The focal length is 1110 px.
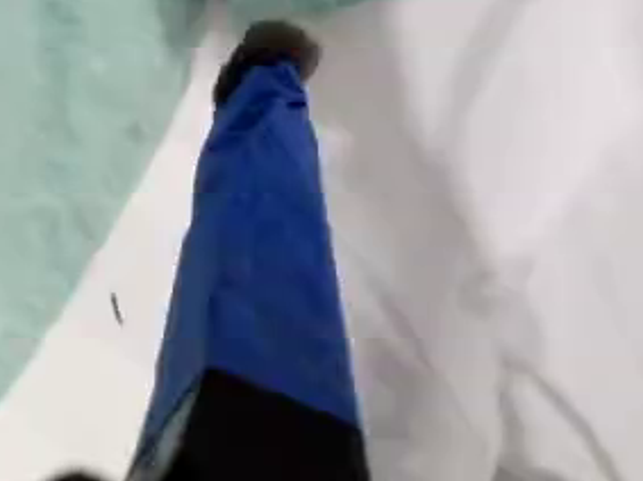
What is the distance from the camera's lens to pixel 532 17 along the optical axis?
28.7 centimetres

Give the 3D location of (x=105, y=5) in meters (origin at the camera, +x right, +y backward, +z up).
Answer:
(-0.063, -0.318, 0.069)

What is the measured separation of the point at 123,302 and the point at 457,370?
104 millimetres

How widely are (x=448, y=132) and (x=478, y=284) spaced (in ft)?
0.14

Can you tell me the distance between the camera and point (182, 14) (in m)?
0.31

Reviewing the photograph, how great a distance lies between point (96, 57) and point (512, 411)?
15.7cm

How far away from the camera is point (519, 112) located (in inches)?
11.68

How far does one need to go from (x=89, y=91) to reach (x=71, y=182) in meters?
0.03

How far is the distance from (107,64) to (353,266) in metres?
0.09

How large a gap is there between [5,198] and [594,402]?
185mm

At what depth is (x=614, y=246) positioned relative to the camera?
11.91 inches

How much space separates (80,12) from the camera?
0.32 metres

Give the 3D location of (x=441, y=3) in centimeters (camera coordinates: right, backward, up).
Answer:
(3.2, -29.2, 6.3)

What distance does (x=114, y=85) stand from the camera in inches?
12.82

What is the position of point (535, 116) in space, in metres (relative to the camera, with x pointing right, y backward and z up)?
(0.056, -0.296, 0.033)

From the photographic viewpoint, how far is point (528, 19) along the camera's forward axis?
28.8 cm

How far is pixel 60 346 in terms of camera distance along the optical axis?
0.36 metres

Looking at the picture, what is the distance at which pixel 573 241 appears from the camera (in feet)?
1.00
